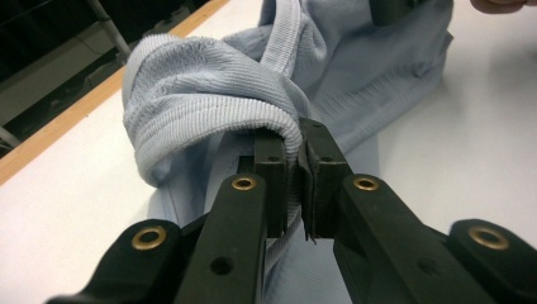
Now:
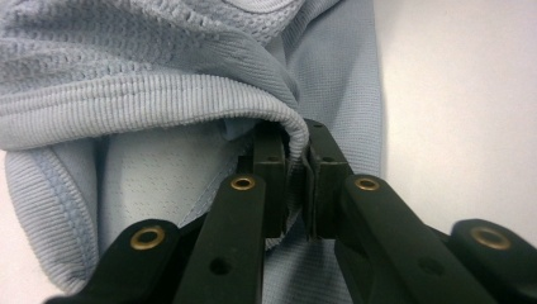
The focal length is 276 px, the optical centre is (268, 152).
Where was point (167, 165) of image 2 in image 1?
hidden
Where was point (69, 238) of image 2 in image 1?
hidden
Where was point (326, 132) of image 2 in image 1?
on the gripper
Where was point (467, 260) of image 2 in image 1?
on the gripper
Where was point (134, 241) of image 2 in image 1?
on the gripper
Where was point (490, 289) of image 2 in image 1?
on the gripper
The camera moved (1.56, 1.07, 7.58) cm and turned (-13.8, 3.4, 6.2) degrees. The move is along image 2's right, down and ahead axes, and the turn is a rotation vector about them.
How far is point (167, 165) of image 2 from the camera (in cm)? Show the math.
Match in image 1: hidden, so can't triangulate
Depth: about 11.4 cm
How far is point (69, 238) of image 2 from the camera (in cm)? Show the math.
Match in image 1: hidden, so can't triangulate
Depth: about 9.5 cm
